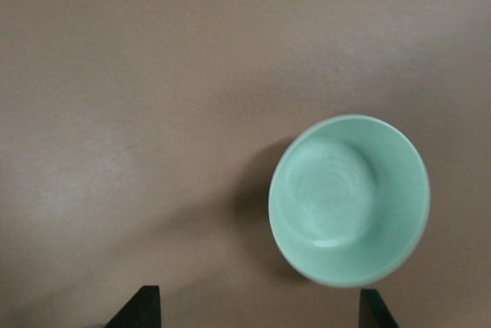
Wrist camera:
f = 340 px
Seen from the camera, the bowl located at (348, 199) lies at a depth of 283 millimetres.
Relative to the jaws, the side-to-side position of the bowl located at (348, 199) is 65 millimetres to the right.
